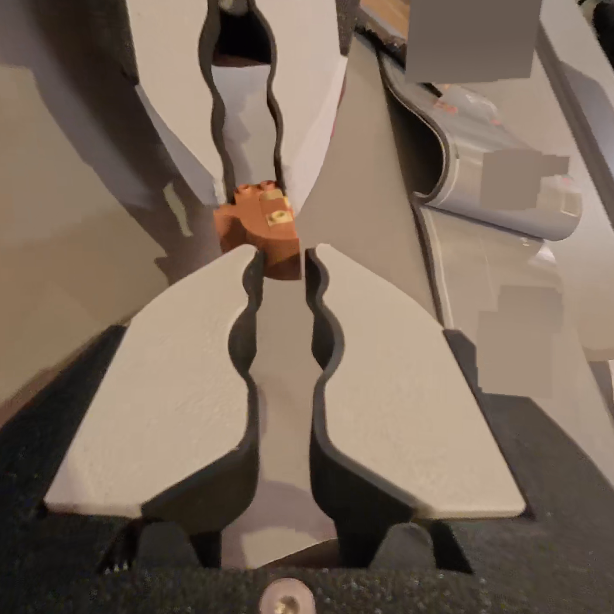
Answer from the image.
distance from camera to the point at (558, 244) (centimeters)? Use a full sentence.
The point at (558, 244) lies at roughly 38.1 cm from the camera.

Could you check which is nearer to the camera, the point at (291, 448) or the point at (200, 145)? Use a full sentence.
Comparing the point at (291, 448) and the point at (200, 145), the smaller distance from the camera belongs to the point at (200, 145).

How far off is the point at (249, 250) from whoever took this picture (centimeters)? Tell me briefly.
The depth of the point at (249, 250) is 11.9 cm.

Between the point at (2, 395) and the point at (395, 609), how far is it (centimeters)? Use a full sentence.
The segment joining the point at (395, 609) and the point at (2, 395) has a length of 14.9 cm.

